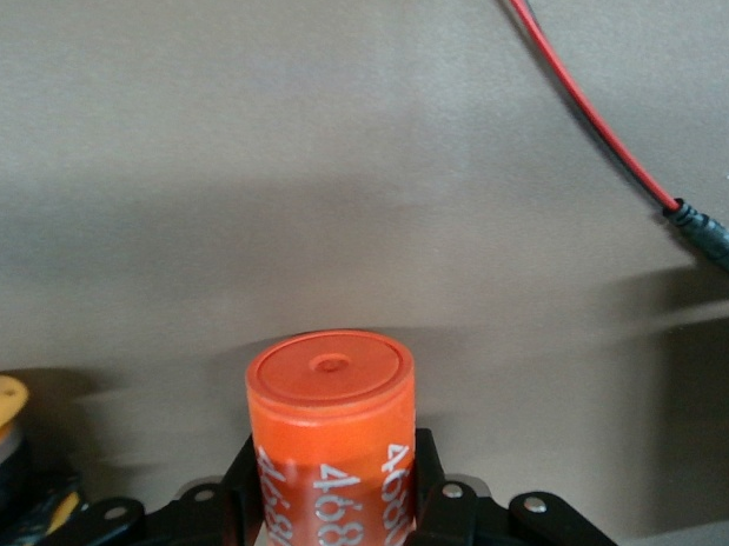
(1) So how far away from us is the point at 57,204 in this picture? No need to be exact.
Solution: Approx. 5in
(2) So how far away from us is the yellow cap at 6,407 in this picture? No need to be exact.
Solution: Approx. 5in
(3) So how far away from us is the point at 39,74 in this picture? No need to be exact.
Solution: Approx. 5in
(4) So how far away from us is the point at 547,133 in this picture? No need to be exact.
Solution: Approx. 5in
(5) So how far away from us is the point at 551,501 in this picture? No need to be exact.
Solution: Approx. 4in
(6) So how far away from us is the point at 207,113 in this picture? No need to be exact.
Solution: Approx. 5in
